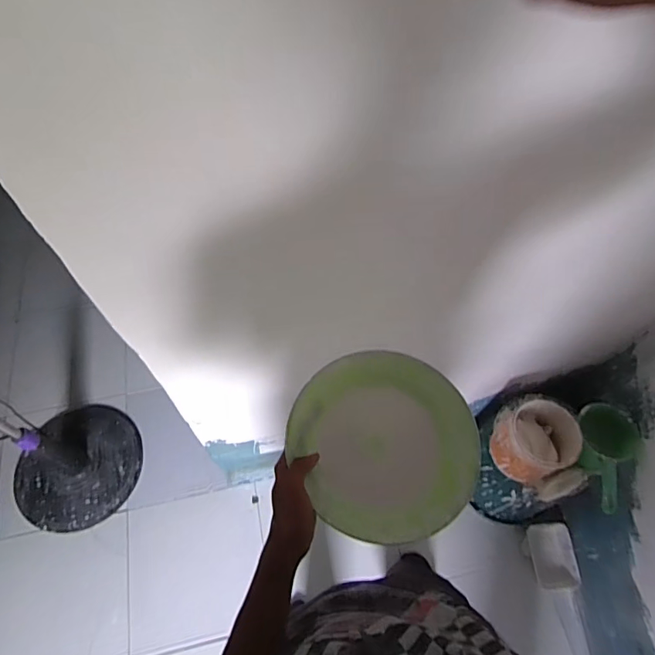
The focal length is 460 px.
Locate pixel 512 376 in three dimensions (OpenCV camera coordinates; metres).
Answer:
(0.472, 0.125, 1.173)

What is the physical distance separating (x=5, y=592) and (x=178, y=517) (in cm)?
52.3

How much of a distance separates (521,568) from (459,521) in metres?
0.227

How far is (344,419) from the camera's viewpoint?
1.799ft

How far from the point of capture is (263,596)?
0.477 metres

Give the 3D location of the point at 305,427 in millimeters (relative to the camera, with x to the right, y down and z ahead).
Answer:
(-26, 117, 537)

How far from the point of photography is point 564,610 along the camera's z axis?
1391 millimetres

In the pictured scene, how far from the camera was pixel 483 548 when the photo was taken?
1438 mm

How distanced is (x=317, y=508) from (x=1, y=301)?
1.748 metres

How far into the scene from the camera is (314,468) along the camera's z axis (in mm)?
522

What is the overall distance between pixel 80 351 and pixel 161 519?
26.20 inches

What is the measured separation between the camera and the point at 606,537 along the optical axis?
4.138ft

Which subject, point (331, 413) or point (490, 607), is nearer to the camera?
point (331, 413)

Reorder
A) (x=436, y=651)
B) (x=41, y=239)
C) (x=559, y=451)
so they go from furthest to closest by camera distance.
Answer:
(x=559, y=451), (x=41, y=239), (x=436, y=651)

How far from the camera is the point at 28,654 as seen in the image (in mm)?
1338

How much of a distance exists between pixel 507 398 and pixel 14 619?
1.587 m

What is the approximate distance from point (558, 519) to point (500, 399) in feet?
1.573

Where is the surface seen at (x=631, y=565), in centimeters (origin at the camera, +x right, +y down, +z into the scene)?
(77.6, 60.6, 117.3)

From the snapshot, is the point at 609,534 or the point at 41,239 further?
the point at 609,534

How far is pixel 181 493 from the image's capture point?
1.522m

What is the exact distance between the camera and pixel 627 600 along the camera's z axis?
120.3 centimetres

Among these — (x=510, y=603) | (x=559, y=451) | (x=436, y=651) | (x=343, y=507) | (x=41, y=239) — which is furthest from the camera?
(x=510, y=603)

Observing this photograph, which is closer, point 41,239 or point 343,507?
point 41,239
